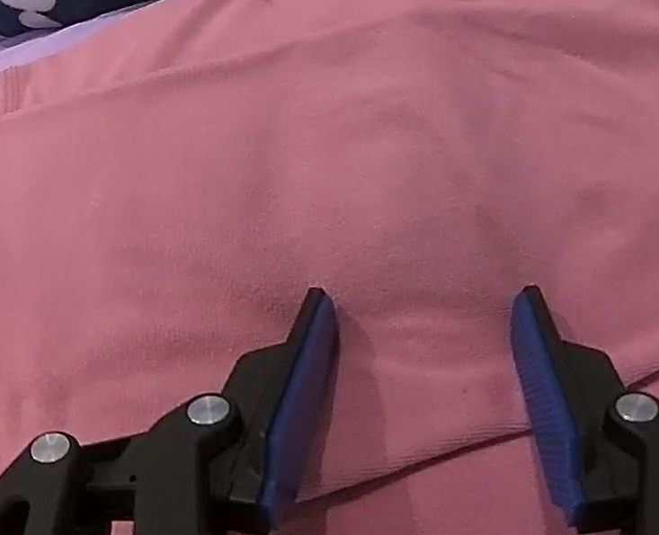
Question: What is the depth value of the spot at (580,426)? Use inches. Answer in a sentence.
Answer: From the lens, the spot at (580,426) is about 2.9 inches away.

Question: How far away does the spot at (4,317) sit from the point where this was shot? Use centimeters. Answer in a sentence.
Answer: The camera sees the spot at (4,317) at a depth of 12.9 centimeters.

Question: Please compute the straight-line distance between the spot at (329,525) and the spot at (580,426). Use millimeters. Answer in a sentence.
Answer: The straight-line distance between the spot at (329,525) and the spot at (580,426) is 49 millimeters.

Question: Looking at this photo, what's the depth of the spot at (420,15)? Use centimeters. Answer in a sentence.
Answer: Seen from the camera, the spot at (420,15) lies at a depth of 16.1 centimeters.

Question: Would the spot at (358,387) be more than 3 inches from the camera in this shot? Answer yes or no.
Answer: yes

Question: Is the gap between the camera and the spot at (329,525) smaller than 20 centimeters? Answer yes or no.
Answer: yes

